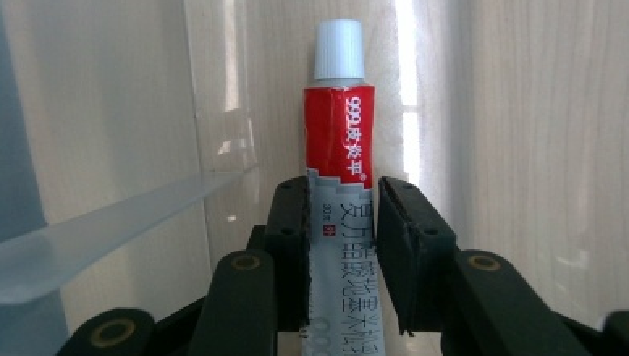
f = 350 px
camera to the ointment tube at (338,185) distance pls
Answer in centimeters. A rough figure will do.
Roughly 9 centimeters.
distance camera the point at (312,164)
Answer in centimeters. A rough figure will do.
It's 10 centimeters away.
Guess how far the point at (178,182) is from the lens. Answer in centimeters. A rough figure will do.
About 13 centimeters from the camera.
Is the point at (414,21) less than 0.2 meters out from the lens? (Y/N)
Y
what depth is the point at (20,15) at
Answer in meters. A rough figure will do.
Estimated at 0.12 meters.
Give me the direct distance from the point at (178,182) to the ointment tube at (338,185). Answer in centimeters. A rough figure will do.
Roughly 6 centimeters in a straight line.
